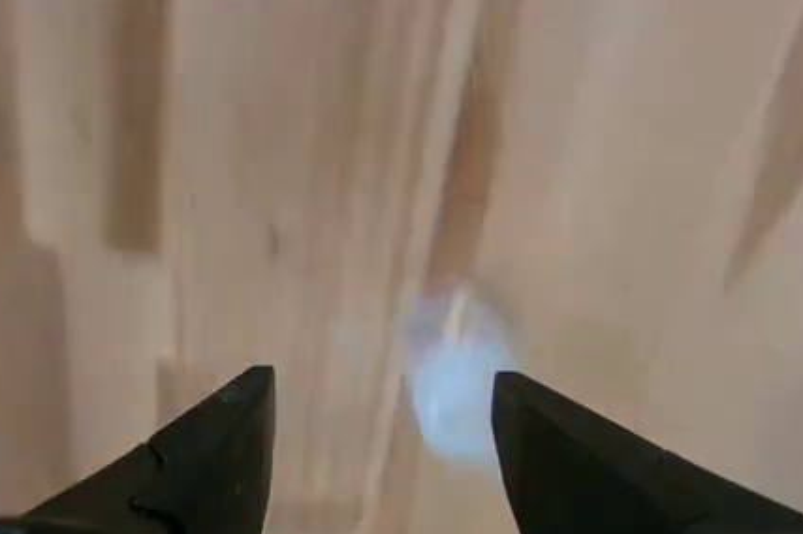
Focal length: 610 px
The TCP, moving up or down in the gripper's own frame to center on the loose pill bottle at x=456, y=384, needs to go 0.05 m down.
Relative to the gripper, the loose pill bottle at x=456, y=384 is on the right.
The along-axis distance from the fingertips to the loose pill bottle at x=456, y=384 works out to 0.10 m.
